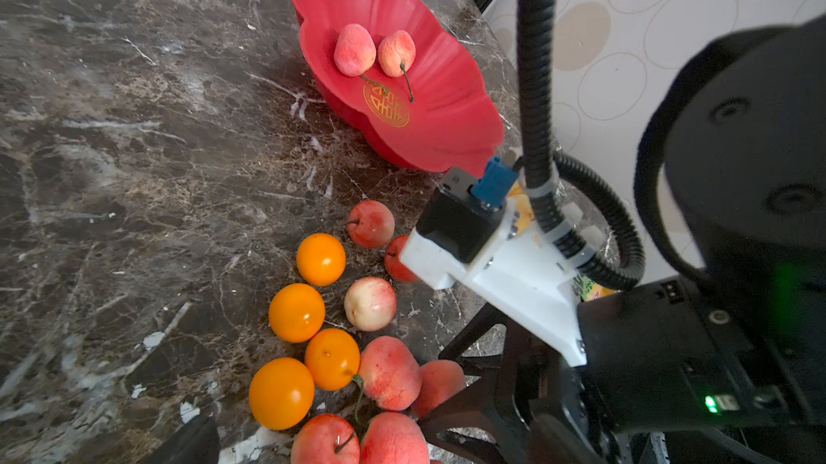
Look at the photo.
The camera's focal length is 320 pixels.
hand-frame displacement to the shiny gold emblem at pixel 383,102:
1 centimeter to the right / 7 centimeters up / 32 centimeters forward
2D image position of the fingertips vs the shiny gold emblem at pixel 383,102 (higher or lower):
lower
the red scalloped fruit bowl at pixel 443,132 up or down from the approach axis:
up
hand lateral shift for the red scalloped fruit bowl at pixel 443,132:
9 centimeters to the right
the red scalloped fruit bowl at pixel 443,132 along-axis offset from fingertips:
33 centimeters
